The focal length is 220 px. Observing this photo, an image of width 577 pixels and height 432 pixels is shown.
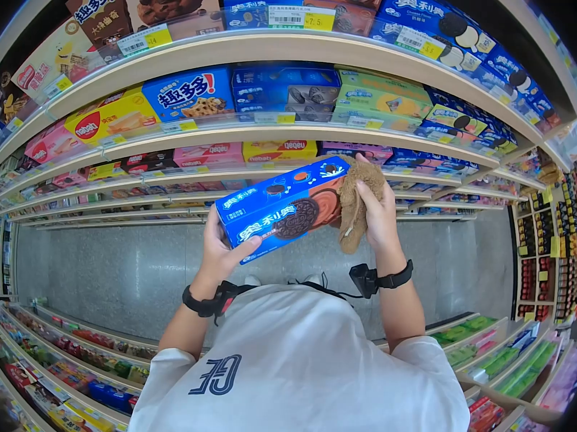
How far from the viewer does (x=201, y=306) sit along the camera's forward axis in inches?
12.42

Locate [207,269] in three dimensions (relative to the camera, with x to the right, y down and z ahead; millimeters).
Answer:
(-118, 77, 303)

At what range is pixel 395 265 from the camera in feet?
1.058

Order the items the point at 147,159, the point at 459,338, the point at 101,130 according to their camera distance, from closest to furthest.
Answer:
the point at 101,130 < the point at 147,159 < the point at 459,338

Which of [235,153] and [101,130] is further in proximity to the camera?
[235,153]

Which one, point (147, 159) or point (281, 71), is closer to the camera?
point (281, 71)

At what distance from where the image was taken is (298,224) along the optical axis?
0.333m

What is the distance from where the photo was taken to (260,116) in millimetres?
397

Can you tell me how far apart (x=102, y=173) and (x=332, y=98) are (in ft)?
2.342

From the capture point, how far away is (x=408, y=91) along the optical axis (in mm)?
349

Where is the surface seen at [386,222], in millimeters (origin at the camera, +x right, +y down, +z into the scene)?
(146, 9, 309)

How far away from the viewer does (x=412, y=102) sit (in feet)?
1.173

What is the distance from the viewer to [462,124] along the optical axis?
38.8cm

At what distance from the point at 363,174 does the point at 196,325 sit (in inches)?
14.01

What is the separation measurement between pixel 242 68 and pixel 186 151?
0.303m

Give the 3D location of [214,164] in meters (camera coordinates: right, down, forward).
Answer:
(-0.207, -0.147, 0.591)

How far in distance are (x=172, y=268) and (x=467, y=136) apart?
160.5 centimetres

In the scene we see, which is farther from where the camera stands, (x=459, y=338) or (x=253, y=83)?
(x=459, y=338)

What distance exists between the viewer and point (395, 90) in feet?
1.127

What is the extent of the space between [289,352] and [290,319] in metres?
0.085

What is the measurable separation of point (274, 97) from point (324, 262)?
118.9 cm

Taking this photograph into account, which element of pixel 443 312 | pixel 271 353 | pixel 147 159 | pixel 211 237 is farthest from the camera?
pixel 443 312

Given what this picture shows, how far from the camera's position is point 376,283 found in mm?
356
